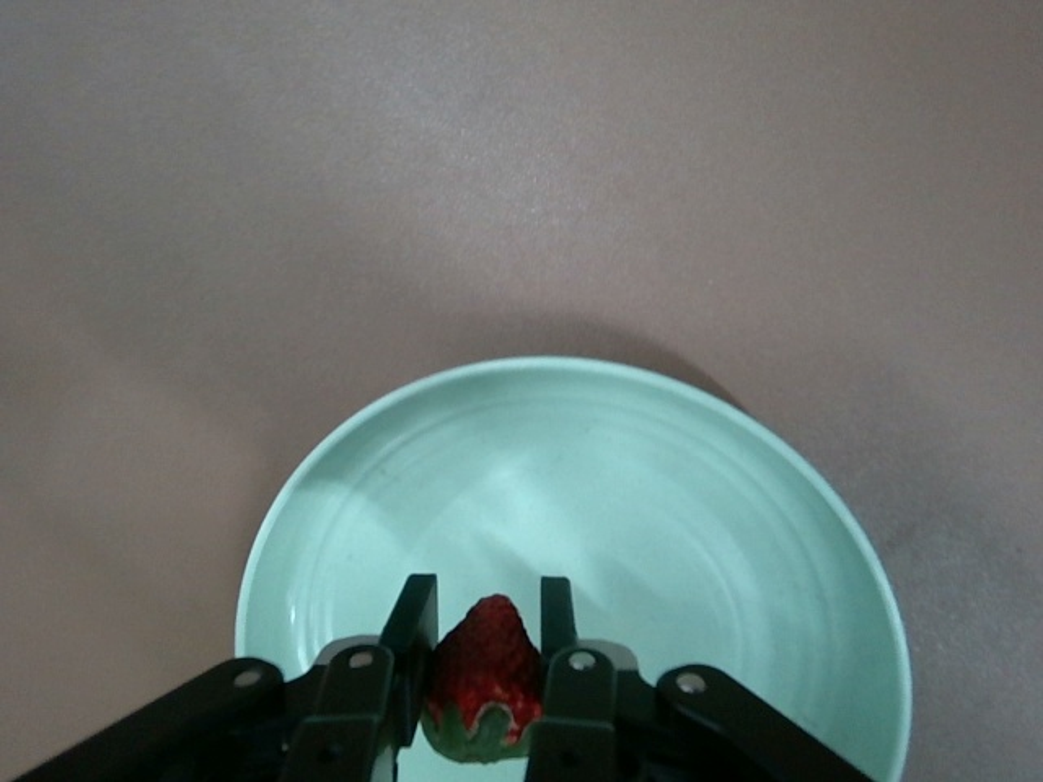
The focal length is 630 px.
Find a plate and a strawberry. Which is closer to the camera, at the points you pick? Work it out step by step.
Plate: at (494, 476), depth ≈ 19.8 cm
Strawberry: at (483, 685), depth ≈ 13.4 cm
Comparison: 13.4 < 19.8
Closer to the camera: strawberry
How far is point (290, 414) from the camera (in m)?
0.212
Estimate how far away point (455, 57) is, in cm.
18.8
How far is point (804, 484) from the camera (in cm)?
17.1
